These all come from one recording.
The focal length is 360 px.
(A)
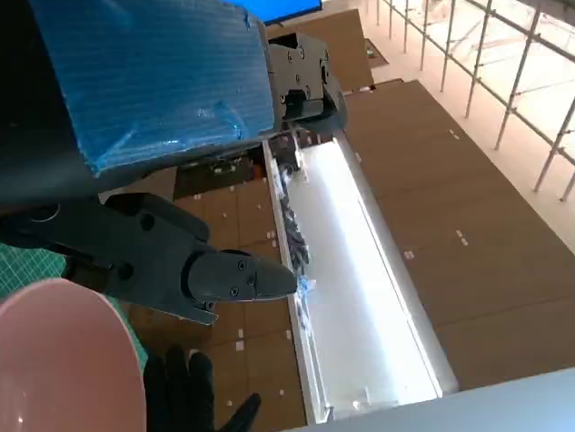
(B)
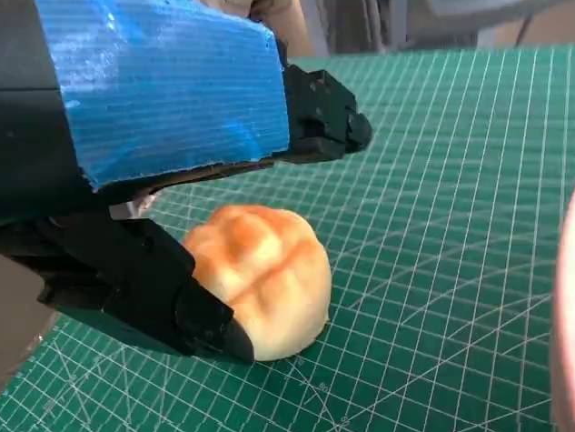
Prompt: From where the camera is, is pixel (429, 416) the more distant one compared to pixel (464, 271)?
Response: No

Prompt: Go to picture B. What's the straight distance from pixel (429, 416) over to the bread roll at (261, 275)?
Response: The Euclidean distance from pixel (429, 416) to the bread roll at (261, 275) measures 0.3ft.

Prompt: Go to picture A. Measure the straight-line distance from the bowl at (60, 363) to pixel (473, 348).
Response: The estimated distance from pixel (473, 348) to the bowl at (60, 363) is 6.1ft.

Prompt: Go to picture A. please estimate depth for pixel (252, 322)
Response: Pixel (252, 322) appears at a camera distance of 6.7ft.

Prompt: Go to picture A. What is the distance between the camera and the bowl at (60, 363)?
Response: From where the picture was taken, the bowl at (60, 363) is about 1.0ft away.

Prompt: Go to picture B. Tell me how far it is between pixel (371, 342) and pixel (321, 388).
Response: Straight-line distance, pixel (371, 342) to pixel (321, 388): 0.1ft.

